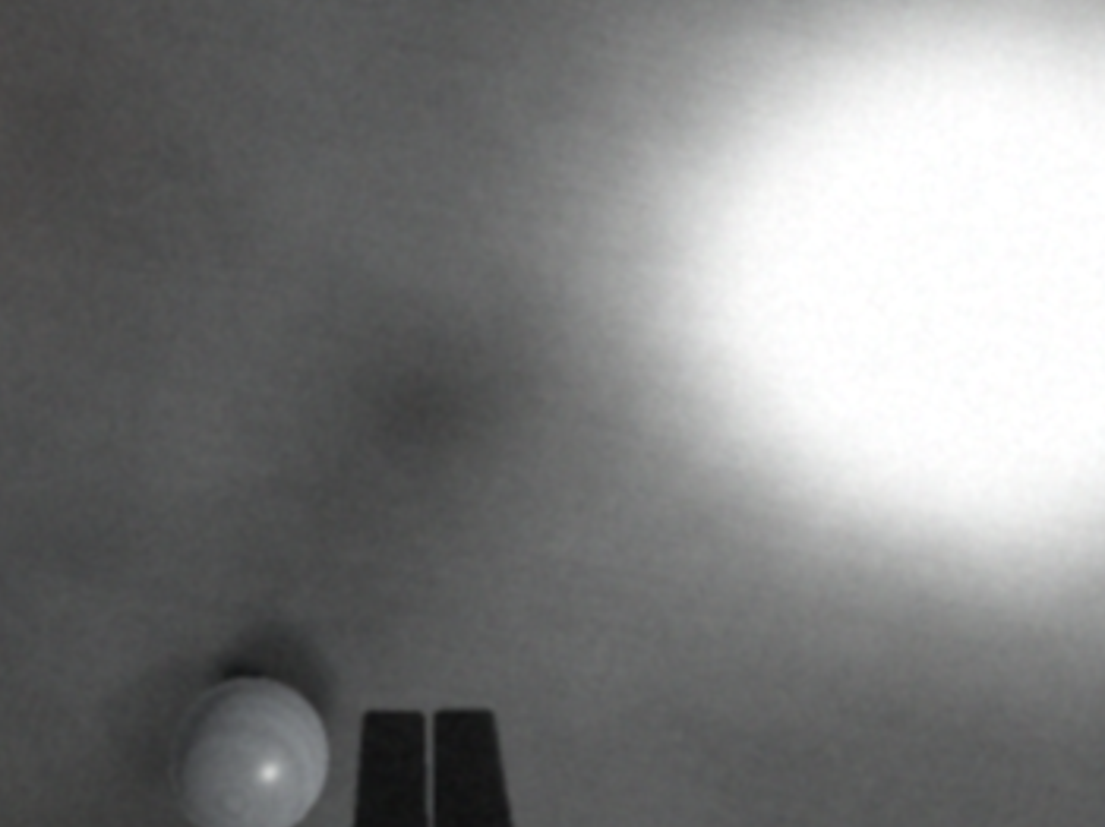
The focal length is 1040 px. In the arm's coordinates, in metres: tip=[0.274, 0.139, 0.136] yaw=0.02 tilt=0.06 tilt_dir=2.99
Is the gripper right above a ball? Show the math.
Ball: pixel (247, 759)
Where the gripper would land: (446, 547)
Offset right in the picture ≈ -0.047 m
Offset up in the picture ≈ -0.041 m
Picture right, in the arm's axes = (cos(yaw), sin(yaw)) = (cos(0.02), sin(0.02)) = (1.000, 0.020)
Picture up, in the arm's axes = (-sin(yaw), cos(yaw)) = (-0.020, 1.000)
Move = offset right · picture right + offset up · picture up = -0.047 · (1.000, 0.020) + (-0.041) · (-0.020, 1.000) = (-0.046, -0.042) m
New position = tip + move = (0.274, 0.139) + (-0.046, -0.042) = (0.228, 0.097) m
Distance to move = √((-0.046)² + (-0.042)²) = 0.062 m
Lined up (within 0.02 m)? 0.062 ≥ 0.02, so no
